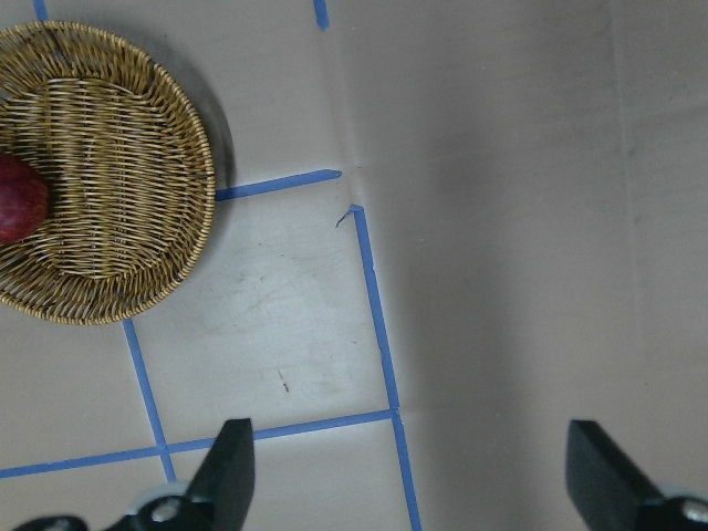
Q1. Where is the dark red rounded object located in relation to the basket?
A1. The dark red rounded object is in the basket.

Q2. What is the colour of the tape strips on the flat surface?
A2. The tape strips are blue.

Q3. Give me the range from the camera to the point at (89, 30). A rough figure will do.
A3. 406 millimetres

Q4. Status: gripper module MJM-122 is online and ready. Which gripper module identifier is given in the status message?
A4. The gripper module identifier is MJM-122.

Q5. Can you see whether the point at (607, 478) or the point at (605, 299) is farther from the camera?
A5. the point at (605, 299)

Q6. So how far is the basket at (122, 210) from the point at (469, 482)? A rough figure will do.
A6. 417 millimetres

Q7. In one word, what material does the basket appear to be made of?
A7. Wicker

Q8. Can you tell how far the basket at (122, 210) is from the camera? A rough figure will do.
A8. 457 millimetres

